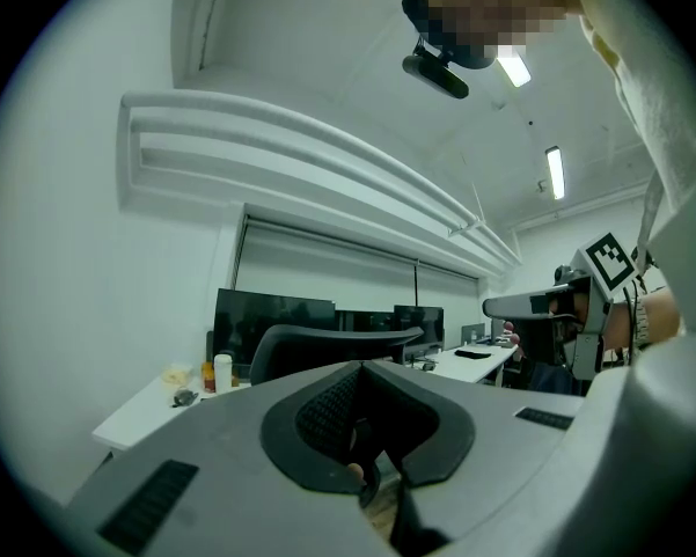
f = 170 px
Operator: The spot at (441,168): how much farther than the spot at (298,217)?
Robot: Approximately 0.91 m.
Operator: Checking: how far is the bottle at (224,372) from my camera right now?
Robot: 0.61 m, roughly.
Operator: Does the camera see the spot at (220,212) from a shorter distance than the spot at (323,298)? Write 1 for yes and 0 for no.
Robot: 1
Operator: Farther one, the spot at (315,231) or the spot at (455,175)?
Robot: It would be the spot at (455,175).
Operator: Looking at this photo, what's the depth of the spot at (452,227)?
Robot: About 1.53 m.
Operator: Estimate the real-world distance between the bottle at (224,372) and the spot at (441,168).
Robot: Roughly 3.10 m in a straight line.
Operator: How far is the spot at (298,217) away from the spot at (455,175)?
Robot: It comes to 2.46 m.
